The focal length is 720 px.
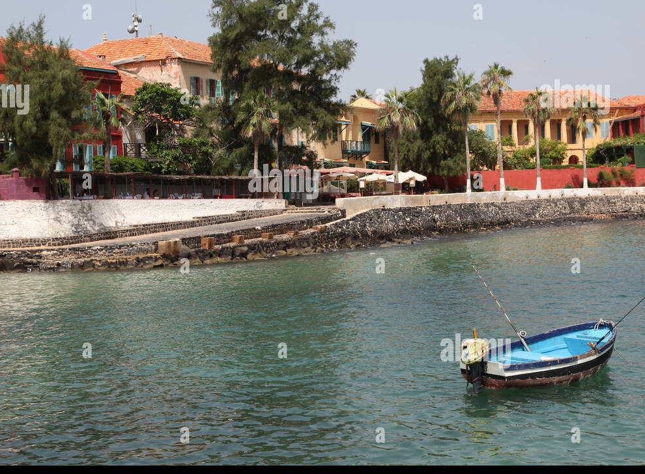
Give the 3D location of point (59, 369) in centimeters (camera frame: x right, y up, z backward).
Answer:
(-645, -325, -1734)

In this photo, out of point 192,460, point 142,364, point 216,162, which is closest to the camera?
point 192,460

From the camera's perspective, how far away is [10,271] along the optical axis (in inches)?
1359

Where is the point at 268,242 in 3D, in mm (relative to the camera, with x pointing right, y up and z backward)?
(-3234, -325, -42392)

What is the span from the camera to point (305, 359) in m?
18.1

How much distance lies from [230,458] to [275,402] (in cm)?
304

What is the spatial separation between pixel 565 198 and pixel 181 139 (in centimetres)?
3592

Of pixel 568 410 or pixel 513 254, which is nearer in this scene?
pixel 568 410

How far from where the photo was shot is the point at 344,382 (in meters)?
16.1

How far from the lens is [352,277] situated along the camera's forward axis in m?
32.9

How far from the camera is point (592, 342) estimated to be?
52.9 ft

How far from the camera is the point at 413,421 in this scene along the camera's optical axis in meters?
13.5

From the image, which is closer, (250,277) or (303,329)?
(303,329)

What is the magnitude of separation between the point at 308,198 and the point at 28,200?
26441mm

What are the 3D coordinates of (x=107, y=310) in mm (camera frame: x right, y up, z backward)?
(-7502, -2579, -24668)

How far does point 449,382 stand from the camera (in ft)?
52.2

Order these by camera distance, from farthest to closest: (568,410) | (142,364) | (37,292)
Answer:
(37,292)
(142,364)
(568,410)

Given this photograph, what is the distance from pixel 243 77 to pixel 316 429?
46196 millimetres

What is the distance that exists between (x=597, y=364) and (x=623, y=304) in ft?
32.8

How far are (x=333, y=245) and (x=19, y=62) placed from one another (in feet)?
71.6

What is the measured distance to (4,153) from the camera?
41505 millimetres

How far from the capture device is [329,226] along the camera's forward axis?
48.3 meters

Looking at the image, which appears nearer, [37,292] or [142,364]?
[142,364]
